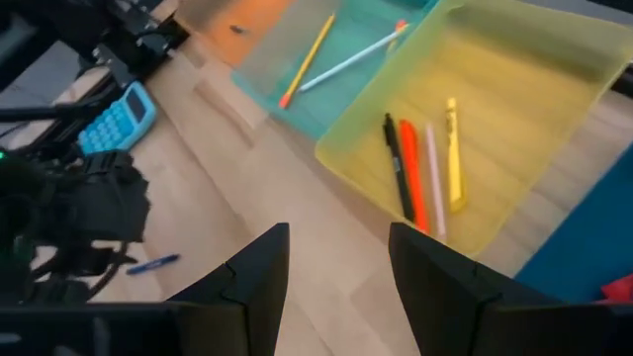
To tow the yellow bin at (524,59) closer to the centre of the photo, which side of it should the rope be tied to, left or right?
left
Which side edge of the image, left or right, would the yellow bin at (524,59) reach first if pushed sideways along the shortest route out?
right
